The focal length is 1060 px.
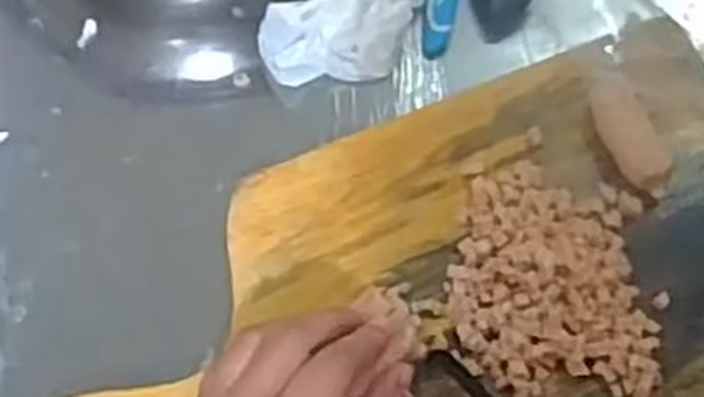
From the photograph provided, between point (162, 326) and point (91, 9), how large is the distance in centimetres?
17.4

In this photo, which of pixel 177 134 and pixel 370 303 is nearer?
pixel 370 303

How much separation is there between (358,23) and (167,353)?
17.7 centimetres

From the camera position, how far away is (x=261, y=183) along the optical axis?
484mm

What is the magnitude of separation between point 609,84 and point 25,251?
0.913ft

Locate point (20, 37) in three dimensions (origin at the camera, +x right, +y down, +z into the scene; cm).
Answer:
(-16.7, -8.1, 52.7)

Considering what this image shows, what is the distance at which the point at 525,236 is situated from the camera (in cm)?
45.7

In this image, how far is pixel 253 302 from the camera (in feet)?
1.525

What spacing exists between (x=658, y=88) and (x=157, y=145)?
234 millimetres

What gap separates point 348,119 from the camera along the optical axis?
512 mm

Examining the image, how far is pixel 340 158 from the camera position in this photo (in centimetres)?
48.9

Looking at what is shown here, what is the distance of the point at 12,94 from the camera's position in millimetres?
516

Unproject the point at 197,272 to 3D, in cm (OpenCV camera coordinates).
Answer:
(-7.0, 3.3, 47.6)

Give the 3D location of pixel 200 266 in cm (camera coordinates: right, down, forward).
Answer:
(-6.8, 3.0, 47.7)

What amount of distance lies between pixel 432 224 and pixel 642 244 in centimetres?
9.1

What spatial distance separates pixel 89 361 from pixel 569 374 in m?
0.207

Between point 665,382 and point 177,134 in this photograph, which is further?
point 177,134

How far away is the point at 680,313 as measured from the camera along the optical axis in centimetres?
45.2

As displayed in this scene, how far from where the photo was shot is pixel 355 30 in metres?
0.503

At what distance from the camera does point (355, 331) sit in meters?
0.425

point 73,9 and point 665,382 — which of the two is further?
point 73,9
